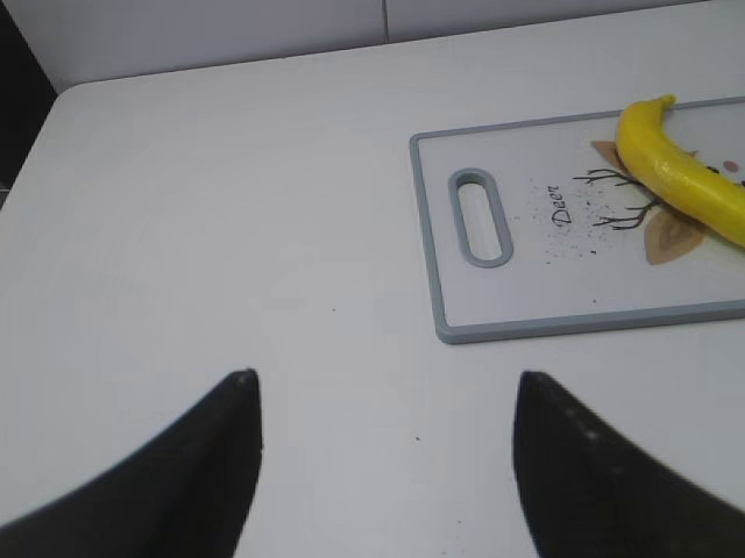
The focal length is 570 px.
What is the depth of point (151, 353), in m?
0.417
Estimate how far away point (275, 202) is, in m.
0.507
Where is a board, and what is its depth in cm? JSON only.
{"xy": [541, 249], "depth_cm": 43.7}
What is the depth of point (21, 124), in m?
0.674
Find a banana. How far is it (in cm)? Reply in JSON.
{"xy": [700, 192], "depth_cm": 41.6}
